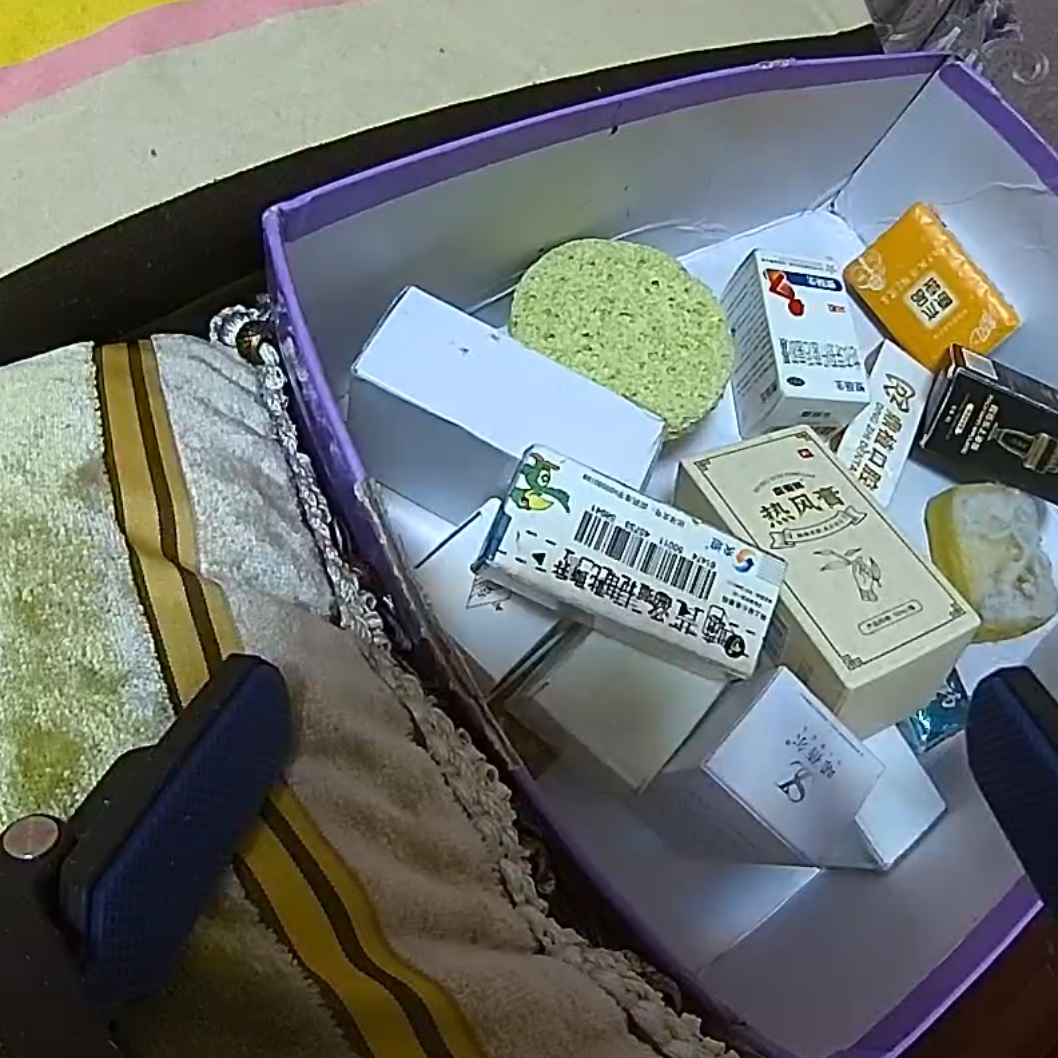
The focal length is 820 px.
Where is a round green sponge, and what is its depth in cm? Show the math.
Location: (621, 315)
Opposite edges: (536, 262), (727, 379)
Size in the image = sqrt((727 - 536)^2 + (379 - 262)^2) = 224 px
True size: about 7.7 cm
Depth = focal length * true size / size in the image = 820 * 7.7 / 224 = 28.2 cm
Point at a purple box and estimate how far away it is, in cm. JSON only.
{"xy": [836, 966], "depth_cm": 18.4}
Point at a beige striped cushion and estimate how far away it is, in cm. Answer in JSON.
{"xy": [428, 997], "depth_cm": 7.8}
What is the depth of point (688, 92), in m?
0.245
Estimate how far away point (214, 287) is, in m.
0.189
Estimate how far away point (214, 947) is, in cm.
6.9
